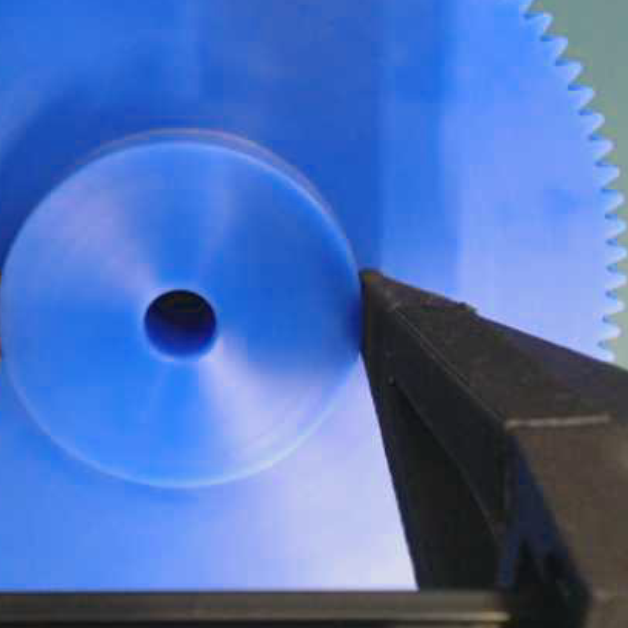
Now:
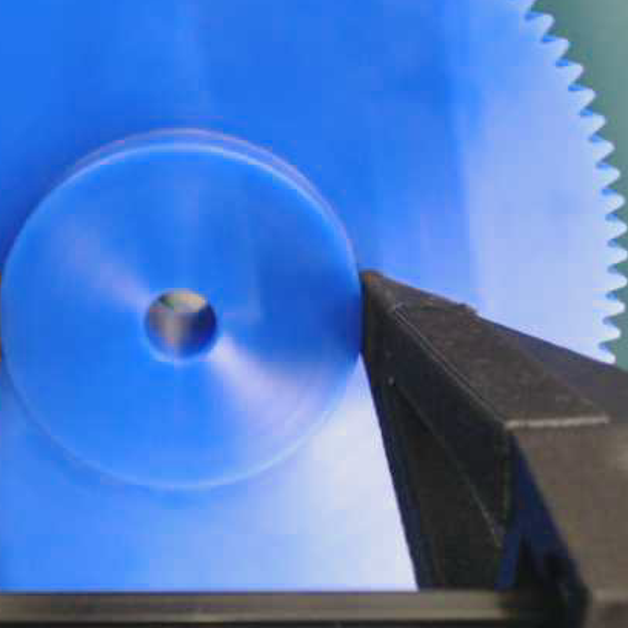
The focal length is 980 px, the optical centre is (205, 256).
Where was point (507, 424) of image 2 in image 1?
on the gripper
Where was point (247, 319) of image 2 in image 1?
moved
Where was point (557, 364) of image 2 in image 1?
on the gripper
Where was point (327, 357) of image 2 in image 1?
moved
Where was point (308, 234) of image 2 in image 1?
moved
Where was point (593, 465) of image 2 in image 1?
on the gripper
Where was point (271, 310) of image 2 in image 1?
moved
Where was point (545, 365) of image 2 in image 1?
on the gripper
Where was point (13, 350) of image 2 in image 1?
moved
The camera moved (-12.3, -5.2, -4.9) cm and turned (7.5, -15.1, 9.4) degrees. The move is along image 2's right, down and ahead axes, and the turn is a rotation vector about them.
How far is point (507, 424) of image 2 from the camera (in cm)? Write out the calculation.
Same point in image 1: it moves with the camera, so can't triangulate
Depth by eye ≈ 9.7 cm
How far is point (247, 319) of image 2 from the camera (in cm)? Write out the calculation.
Same point in image 1: it moved, so can't triangulate
Depth by eye ≈ 16.0 cm
